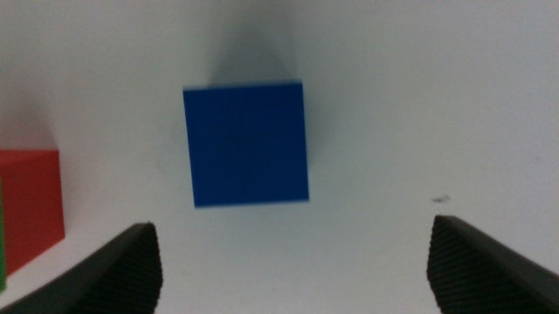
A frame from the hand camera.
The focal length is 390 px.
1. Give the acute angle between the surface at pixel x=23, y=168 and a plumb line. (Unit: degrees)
12
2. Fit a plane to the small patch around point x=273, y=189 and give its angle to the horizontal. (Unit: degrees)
14
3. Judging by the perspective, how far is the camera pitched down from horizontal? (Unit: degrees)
83
